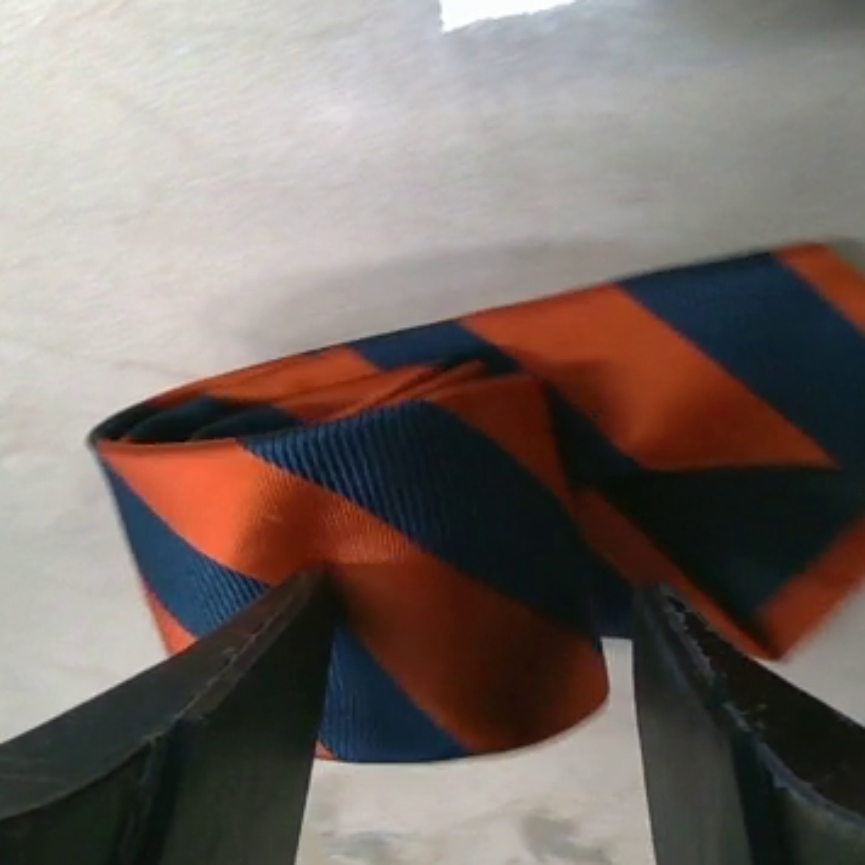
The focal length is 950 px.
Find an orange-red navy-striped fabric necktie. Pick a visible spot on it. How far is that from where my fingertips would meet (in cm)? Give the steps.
Where the fingertips would meet: at (478, 602), depth ≈ 14.8 cm
Orange-red navy-striped fabric necktie: at (696, 431), depth ≈ 15.6 cm
Ahead = object depth − fingertip depth = 15.6 − 14.8 = 0.8 cm
Right of the fingertips ≈ 3.5 cm
Down from the fingertips ≈ -2.7 cm
Distance = √(ahead² + right² + down²) = √(0.8² + 3.5² + (-2.7)²) = 4.5 cm
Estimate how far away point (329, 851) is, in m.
0.254
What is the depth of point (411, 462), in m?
0.138
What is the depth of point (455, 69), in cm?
16.1
